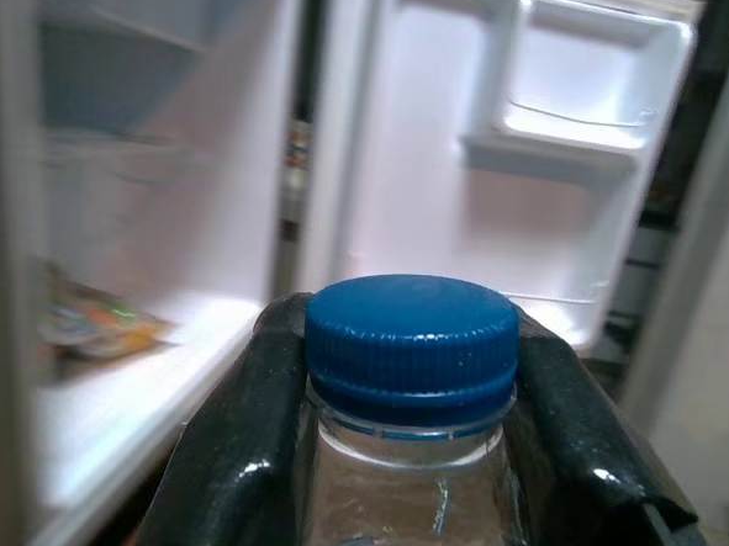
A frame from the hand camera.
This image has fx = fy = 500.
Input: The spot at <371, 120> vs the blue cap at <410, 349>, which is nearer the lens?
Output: blue cap at <410, 349>
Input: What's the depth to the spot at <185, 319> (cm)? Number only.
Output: 56.0
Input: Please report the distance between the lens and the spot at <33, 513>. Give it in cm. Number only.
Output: 27.7
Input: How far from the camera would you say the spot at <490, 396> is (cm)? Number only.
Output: 6.5
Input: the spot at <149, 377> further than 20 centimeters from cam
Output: Yes
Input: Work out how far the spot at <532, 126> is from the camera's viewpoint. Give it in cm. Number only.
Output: 59.2
